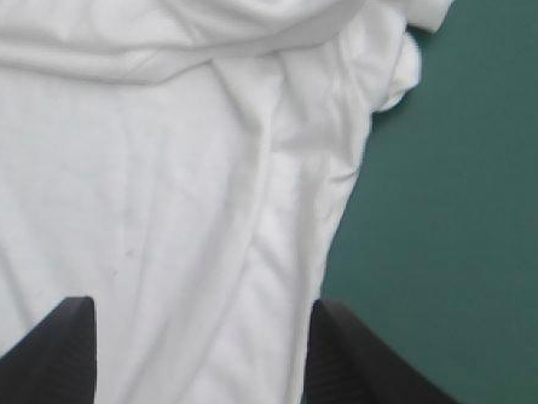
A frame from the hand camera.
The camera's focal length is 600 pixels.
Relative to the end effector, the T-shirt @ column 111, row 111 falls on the left.
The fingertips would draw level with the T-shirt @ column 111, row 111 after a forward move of 271 mm.
